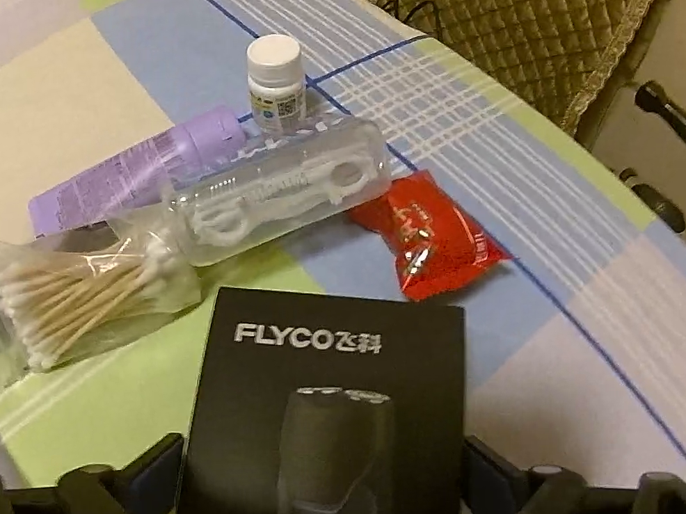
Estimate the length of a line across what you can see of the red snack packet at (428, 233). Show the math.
Real span ≈ 4.9 cm
Endpoints: (393, 182), (464, 286)
Span in the image = √((464 − 393)² + (286 − 182)²) = 126 px
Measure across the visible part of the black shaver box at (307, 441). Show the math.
Real span ≈ 7.2 cm
Endpoints: (190, 433), (461, 452)
Span in the image = √((461 − 190)² + (452 − 433)²) = 272 px
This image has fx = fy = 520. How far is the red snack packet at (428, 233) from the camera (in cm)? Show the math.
Depth = focal length × real span / span in the image = 520 × 4.9 / 126 = 20.2 cm
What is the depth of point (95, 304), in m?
0.18
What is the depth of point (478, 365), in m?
0.20
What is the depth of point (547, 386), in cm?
19.1
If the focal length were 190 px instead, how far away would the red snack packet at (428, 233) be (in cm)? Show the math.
Depth = focal length × real span / span in the image = 190 × 4.9 / 126 = 7.4 cm
